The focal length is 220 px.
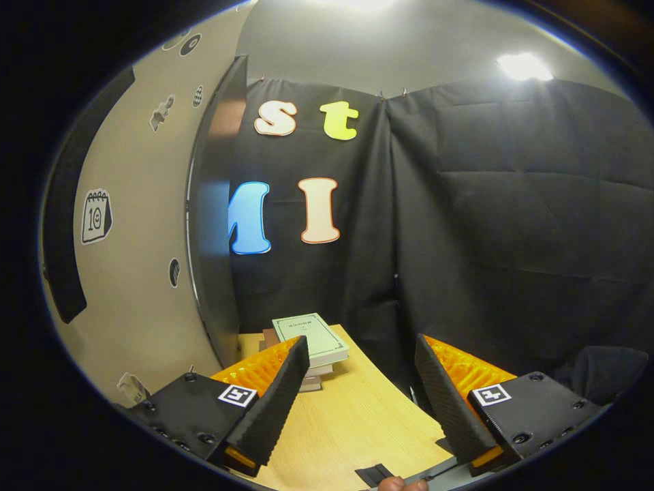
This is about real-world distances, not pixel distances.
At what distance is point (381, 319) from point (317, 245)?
1.628 feet

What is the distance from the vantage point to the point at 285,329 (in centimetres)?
62.7

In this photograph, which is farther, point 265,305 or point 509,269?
point 265,305

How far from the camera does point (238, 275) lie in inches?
30.82

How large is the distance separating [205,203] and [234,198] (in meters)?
0.445

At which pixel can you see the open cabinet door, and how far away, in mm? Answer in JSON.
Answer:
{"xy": [213, 225], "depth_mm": 420}

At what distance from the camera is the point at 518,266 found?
0.531m

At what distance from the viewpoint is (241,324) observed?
0.787 m

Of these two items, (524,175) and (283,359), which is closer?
(283,359)

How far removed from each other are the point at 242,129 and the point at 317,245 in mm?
651

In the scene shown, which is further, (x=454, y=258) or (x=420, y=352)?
(x=454, y=258)

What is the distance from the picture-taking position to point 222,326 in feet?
1.286

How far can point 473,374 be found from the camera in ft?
0.237

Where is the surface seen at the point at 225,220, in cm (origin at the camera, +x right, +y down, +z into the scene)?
(-28.4, -7.8, 55.4)

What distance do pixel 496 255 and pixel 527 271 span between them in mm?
141

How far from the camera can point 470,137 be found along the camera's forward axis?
0.632 metres

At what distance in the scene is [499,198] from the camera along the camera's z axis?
571mm

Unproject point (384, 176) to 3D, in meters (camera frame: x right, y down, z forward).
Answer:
(0.256, -0.362, 0.936)
